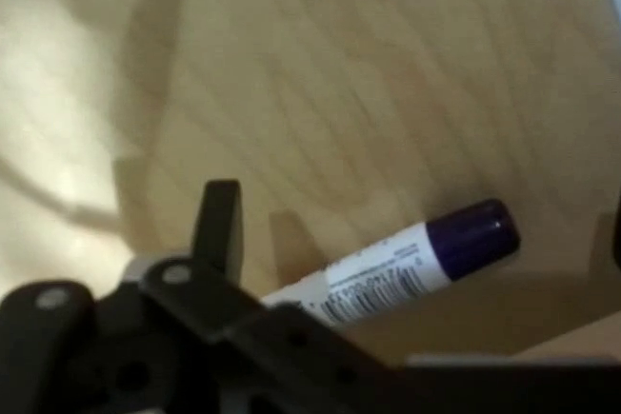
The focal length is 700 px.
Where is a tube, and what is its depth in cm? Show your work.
Pixel: (395, 270)
Endpoints: (380, 241), (406, 302)
Apparent size = √((406 − 380)² + (302 − 241)²) = 66 px
Real size ≈ 1.8 cm
Depth = focal length × real size / apparent size = 700 × 1.8 / 66 = 19.1 cm
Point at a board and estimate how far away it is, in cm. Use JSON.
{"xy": [357, 59], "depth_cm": 17.4}
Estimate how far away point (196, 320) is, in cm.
10.3
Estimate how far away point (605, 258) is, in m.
0.215
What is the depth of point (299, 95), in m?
0.179
